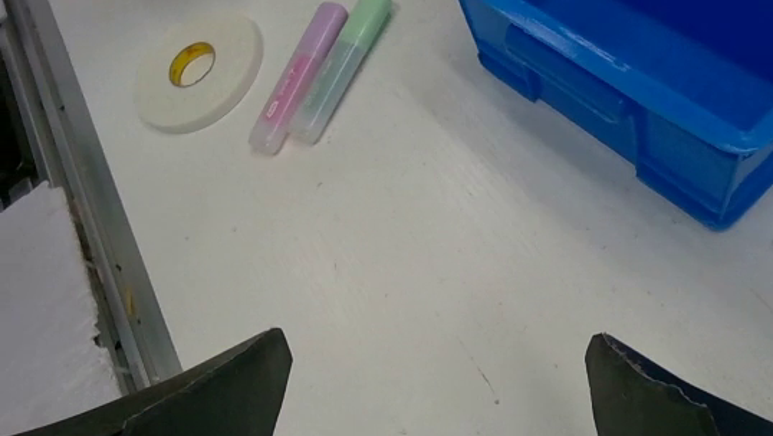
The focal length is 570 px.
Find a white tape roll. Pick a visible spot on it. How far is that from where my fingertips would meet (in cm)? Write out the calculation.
Where the fingertips would meet: pixel (436, 347), depth ≈ 14.9 cm
White tape roll: pixel (170, 104), depth ≈ 42.5 cm
Forward = object depth - fingertip depth = 42.5 - 14.9 = 27.6 cm
Right of the fingertips ≈ -21.5 cm
Down from the fingertips ≈ -15.4 cm
Straight-line distance = √(forward² + right² + down²) = √(27.6² + (-21.5)² + (-15.4)²) = 38.2 cm
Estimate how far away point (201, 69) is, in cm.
43.6
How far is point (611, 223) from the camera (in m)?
0.302
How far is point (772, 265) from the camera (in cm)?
27.2
